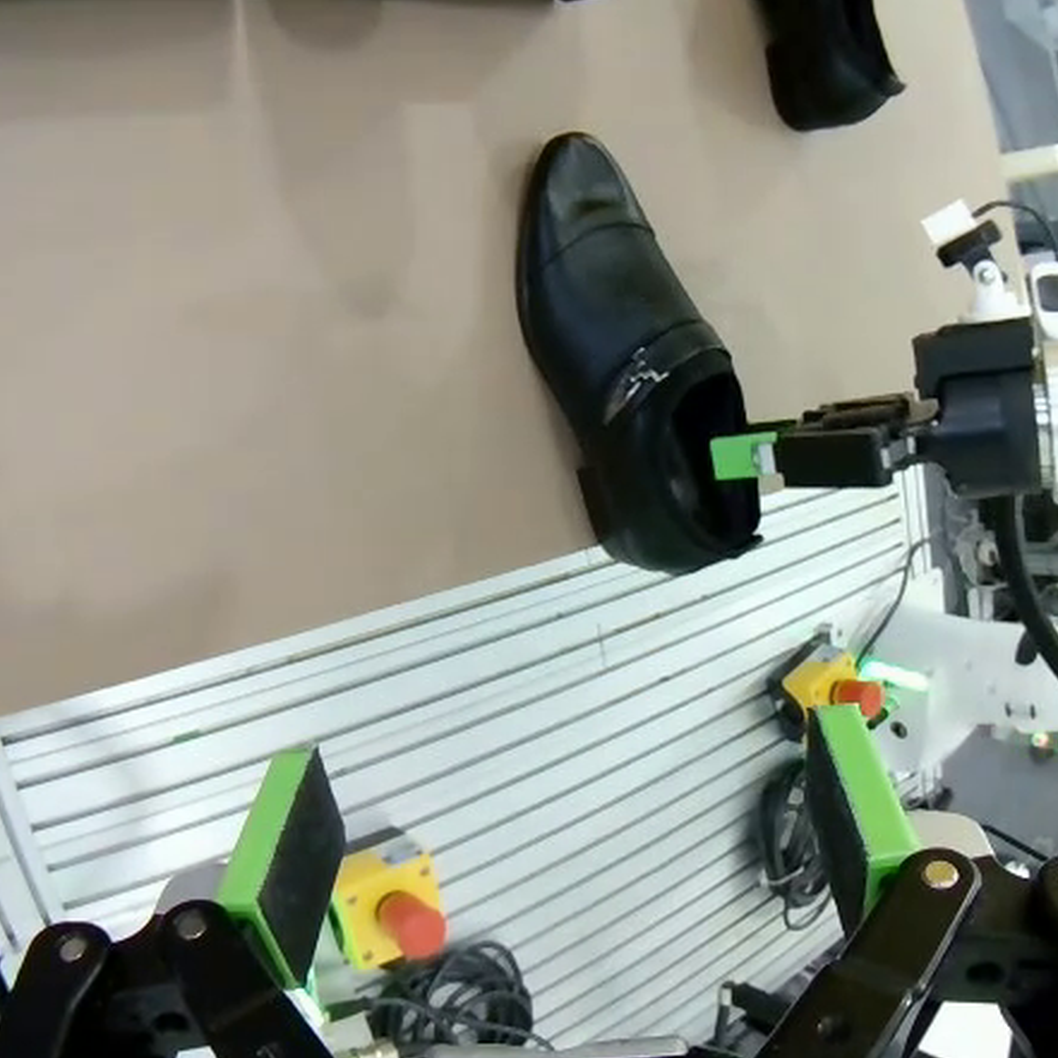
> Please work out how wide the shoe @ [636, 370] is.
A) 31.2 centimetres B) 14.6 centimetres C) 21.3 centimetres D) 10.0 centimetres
D
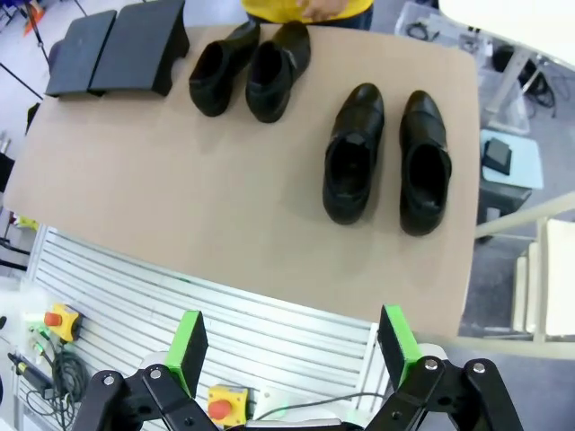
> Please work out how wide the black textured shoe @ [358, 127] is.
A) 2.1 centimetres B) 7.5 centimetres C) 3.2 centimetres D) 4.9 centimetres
B
